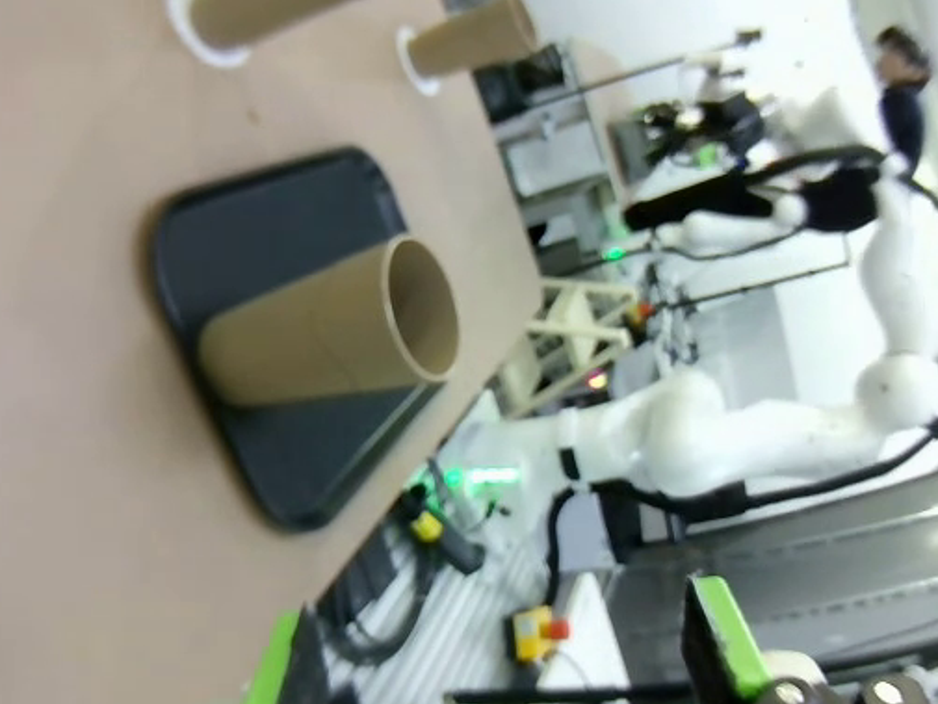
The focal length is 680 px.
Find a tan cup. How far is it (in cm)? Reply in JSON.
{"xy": [363, 325], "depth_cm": 35.6}
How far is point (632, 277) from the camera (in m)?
2.352
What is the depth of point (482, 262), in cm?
89.2
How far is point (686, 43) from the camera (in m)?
2.676
